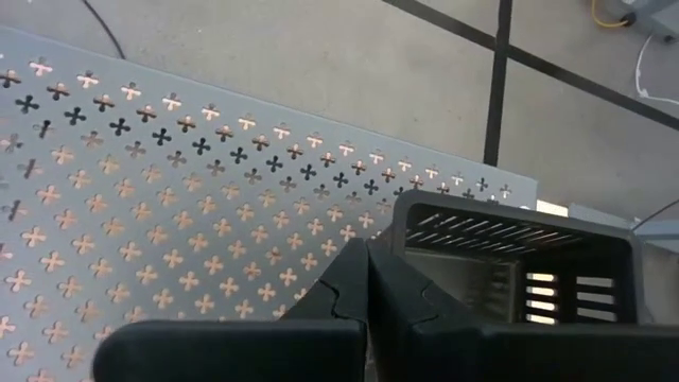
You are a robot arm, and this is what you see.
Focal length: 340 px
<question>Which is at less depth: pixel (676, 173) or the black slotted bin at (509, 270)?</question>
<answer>The black slotted bin at (509, 270) is closest.</answer>
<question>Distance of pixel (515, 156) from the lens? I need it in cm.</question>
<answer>Roughly 136.1 cm from the viewpoint.</answer>
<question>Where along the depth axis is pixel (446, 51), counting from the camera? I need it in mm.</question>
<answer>About 1327 mm from the camera.</answer>
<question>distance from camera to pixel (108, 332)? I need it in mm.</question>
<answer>It's 124 mm away.</answer>
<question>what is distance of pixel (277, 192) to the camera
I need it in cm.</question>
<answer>It's roughly 15.2 cm from the lens.</answer>
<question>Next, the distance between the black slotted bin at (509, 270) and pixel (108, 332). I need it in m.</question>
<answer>About 0.192 m, straight-line.</answer>
